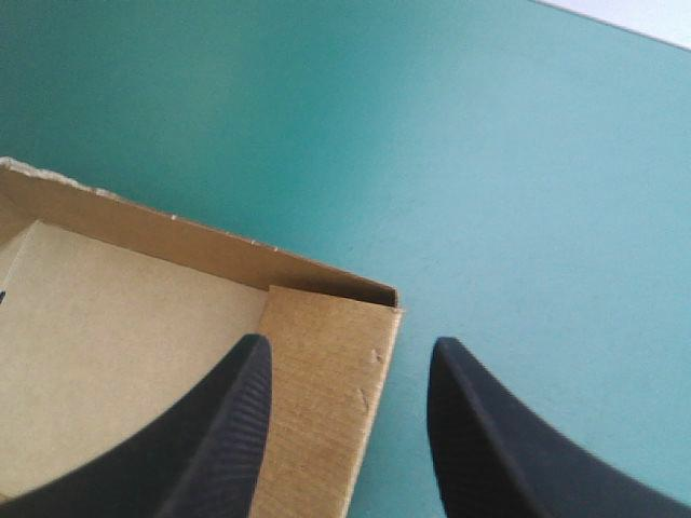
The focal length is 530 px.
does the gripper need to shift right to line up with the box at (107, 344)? nope
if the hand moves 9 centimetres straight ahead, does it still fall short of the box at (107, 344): yep
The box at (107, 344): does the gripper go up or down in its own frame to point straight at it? down
